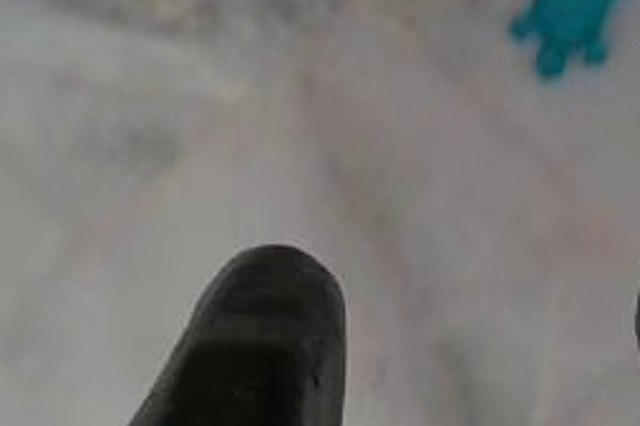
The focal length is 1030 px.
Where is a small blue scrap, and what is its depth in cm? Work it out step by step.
Location: (575, 8)
Opposite edges: (527, 0), (609, 27)
Span in pixels = √((609 − 527)² + (27 − 0)²) = 86 px
Actual span ≈ 5.7 cm
Distance = focal length × actual span / span in pixels = 1030 × 5.7 / 86 = 68.3 cm
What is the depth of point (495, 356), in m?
0.664
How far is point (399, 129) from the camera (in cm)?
68.6
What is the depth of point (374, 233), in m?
0.680
